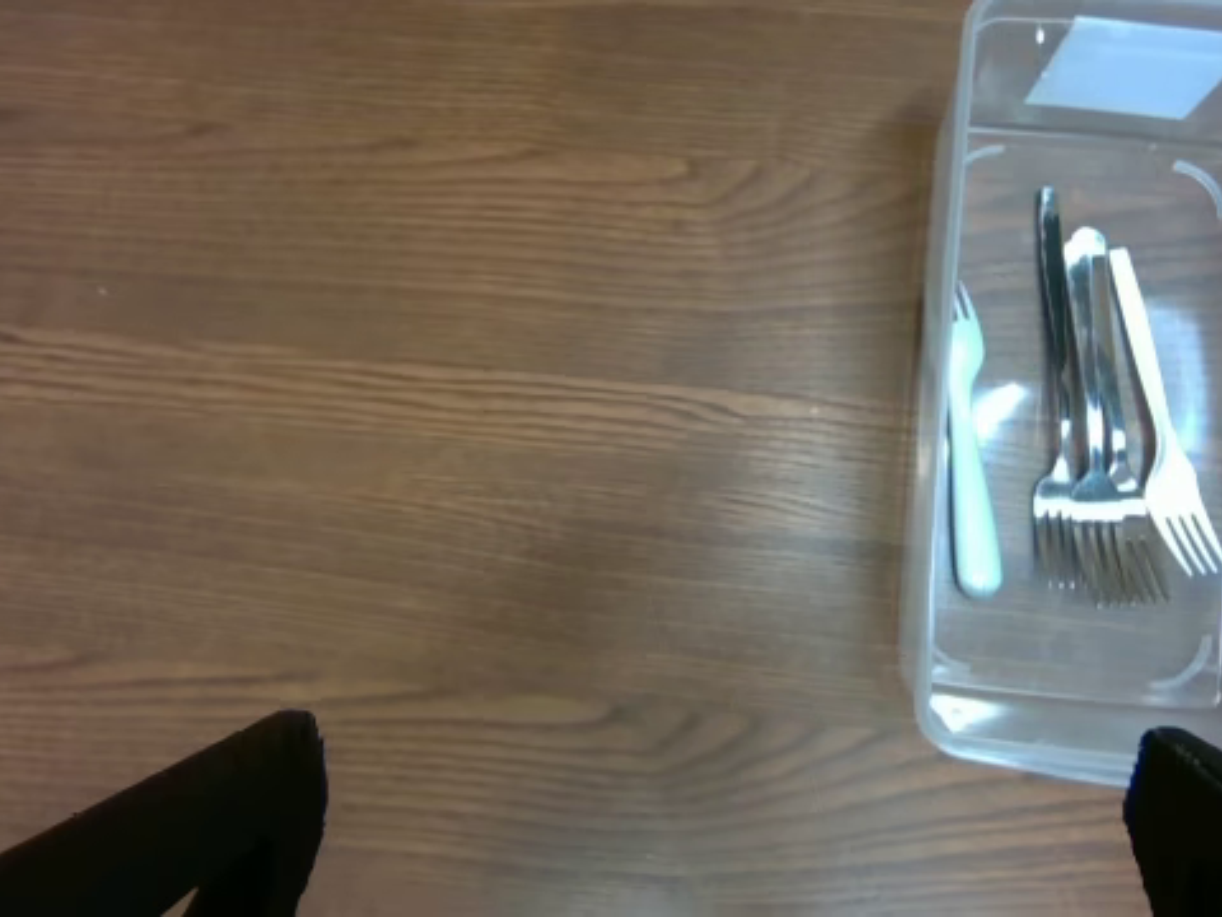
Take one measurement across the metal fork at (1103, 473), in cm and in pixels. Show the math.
Physical size ≈ 18.0 cm
Edges: (1065, 252), (1126, 603)
Size in the image = sqrt((1126 - 1065)^2 + (603 - 252)^2) = 356 px
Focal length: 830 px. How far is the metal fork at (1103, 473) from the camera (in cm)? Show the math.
Distance = focal length * physical size / size in the image = 830 * 18.0 / 356 = 42.0 cm
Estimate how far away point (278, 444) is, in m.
0.424
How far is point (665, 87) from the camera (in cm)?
44.3
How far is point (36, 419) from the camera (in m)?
0.427
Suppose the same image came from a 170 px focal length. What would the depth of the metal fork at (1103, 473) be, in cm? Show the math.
Distance = focal length * physical size / size in the image = 170 * 18.0 / 356 = 8.6 cm
